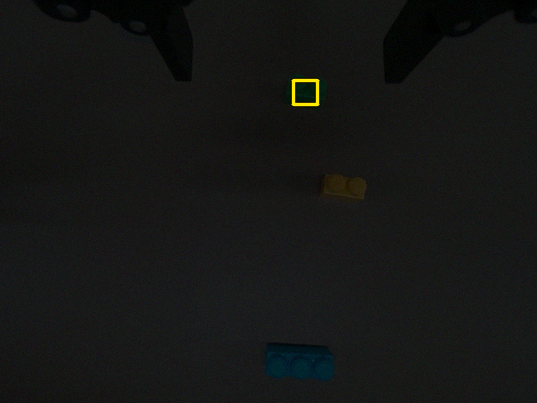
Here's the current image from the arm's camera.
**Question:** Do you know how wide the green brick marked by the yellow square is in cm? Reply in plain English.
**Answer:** Best guess: 6 centimeters.

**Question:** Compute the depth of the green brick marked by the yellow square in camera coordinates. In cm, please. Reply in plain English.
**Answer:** Its depth is about 52 centimeters.

